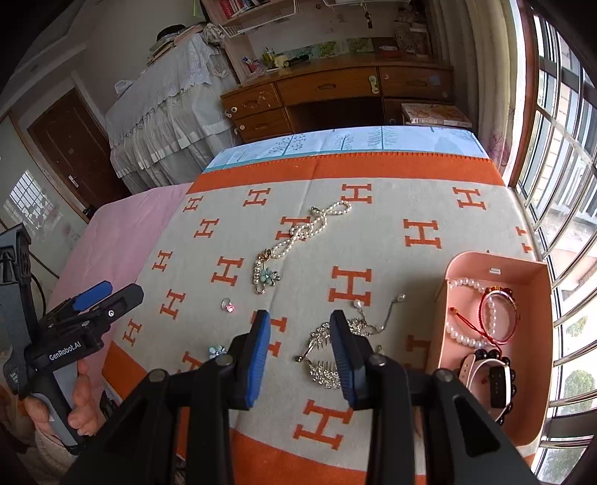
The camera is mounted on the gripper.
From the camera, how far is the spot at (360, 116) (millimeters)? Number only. 995
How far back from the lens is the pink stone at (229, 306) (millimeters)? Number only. 271
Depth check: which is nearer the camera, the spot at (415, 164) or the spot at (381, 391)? spot at (381, 391)
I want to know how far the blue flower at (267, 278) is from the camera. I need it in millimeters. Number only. 274
